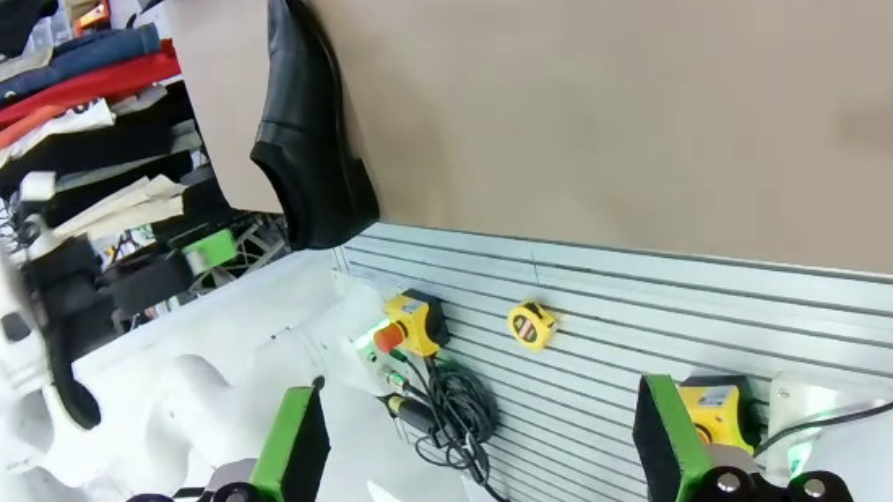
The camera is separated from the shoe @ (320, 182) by 57 centimeters.
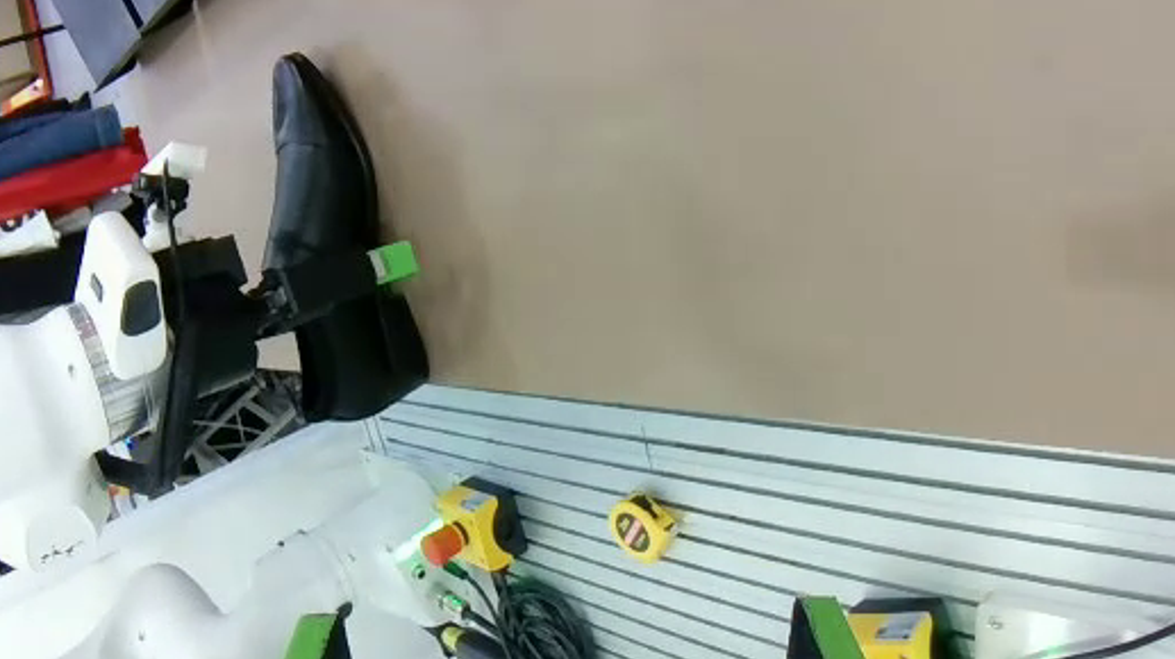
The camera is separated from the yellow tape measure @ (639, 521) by 71 centimeters.
